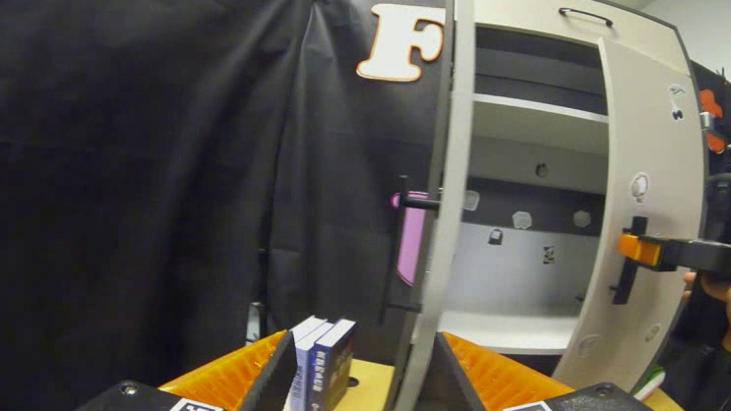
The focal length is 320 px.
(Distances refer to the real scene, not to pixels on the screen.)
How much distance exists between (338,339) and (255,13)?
843mm

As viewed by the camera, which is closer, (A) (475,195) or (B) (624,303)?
(B) (624,303)

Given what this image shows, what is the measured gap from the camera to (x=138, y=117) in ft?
1.32

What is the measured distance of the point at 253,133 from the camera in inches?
26.26

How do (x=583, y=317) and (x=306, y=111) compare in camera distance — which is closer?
(x=583, y=317)

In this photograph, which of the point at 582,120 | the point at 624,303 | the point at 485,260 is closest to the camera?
the point at 624,303

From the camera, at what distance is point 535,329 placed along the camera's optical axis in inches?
19.94

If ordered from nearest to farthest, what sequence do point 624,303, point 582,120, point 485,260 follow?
point 624,303
point 582,120
point 485,260

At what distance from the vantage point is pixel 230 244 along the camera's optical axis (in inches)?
26.00

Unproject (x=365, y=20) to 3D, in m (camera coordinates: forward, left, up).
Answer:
(0.755, 0.001, 0.600)

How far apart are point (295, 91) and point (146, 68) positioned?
1.343 feet

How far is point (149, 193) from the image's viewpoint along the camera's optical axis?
45.4 cm

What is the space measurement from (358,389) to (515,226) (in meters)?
0.64

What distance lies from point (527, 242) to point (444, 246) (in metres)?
0.56

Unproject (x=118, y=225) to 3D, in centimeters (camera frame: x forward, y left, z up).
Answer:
(40.4, 41.0, -4.0)

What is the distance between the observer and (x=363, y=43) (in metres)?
0.76

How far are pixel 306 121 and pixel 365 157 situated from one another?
0.598ft

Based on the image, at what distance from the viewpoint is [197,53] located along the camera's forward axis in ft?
1.55

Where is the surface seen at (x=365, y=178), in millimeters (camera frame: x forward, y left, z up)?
(779, 0, 76)

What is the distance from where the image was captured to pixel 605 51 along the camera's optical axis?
36.4 centimetres

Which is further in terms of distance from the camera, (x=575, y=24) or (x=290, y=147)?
(x=290, y=147)

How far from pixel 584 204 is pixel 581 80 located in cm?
33.2

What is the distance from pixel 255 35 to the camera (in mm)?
589
